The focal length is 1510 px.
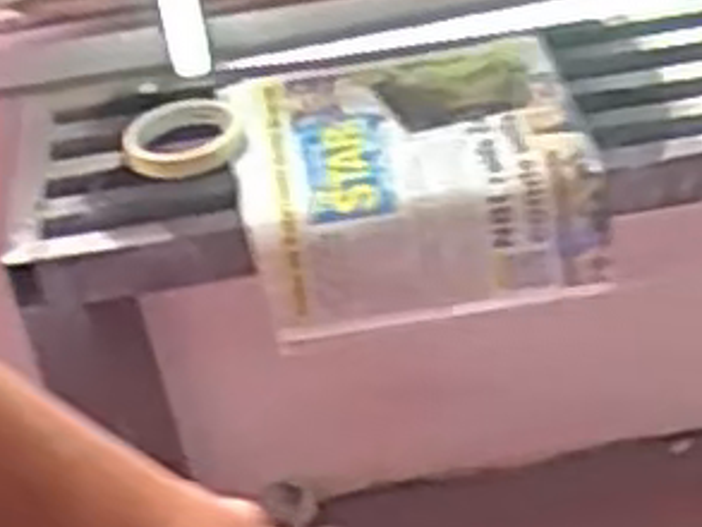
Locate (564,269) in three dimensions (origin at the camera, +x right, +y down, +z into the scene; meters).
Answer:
(0.171, 0.005, 1.202)

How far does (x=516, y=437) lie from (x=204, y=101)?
69.7 cm

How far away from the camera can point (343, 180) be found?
3.986 feet

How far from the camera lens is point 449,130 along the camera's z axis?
4.078ft

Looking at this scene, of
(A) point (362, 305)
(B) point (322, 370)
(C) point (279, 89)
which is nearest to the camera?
(A) point (362, 305)

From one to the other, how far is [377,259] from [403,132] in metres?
0.128

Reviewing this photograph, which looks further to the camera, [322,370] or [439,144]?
[322,370]

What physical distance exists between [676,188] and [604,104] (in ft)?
0.357

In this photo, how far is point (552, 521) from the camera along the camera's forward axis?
5.586 ft

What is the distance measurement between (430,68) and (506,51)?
0.073 m

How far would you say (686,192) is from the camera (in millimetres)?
1200

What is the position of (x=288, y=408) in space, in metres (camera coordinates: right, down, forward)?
(-0.074, 0.174, 1.819)

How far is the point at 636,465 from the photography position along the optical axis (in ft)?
5.886

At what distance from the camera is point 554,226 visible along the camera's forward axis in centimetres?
119.1

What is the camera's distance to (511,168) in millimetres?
1211

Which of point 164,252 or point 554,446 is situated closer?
point 164,252

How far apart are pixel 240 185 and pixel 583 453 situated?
2.492 feet

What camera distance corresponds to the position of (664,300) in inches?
65.50

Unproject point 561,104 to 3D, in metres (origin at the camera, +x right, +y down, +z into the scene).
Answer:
(0.176, -0.134, 1.258)

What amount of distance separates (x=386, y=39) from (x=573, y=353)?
1.687 feet

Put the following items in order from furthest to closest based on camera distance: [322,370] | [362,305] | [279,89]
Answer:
[322,370] → [279,89] → [362,305]

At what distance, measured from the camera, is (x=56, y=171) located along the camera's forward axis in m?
1.291

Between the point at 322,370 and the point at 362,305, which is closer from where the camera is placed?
the point at 362,305
